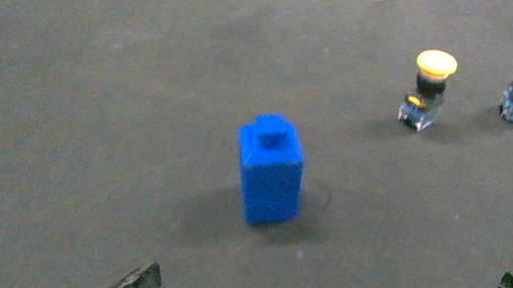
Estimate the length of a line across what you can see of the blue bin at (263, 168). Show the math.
Physical span ≈ 4.6 cm
Opposite edges: (240, 170), (302, 166)
Span in the image = √((302 - 240)² + (170 - 166)²) = 62 px
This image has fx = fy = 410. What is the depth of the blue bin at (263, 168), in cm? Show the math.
Depth = focal length × physical span / span in the image = 410 × 4.6 / 62 = 30.4 cm
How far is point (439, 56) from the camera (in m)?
0.41
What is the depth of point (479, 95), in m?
0.52
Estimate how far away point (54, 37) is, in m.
0.56
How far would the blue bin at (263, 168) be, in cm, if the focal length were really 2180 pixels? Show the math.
Depth = focal length × physical span / span in the image = 2180 × 4.6 / 62 = 161.7 cm
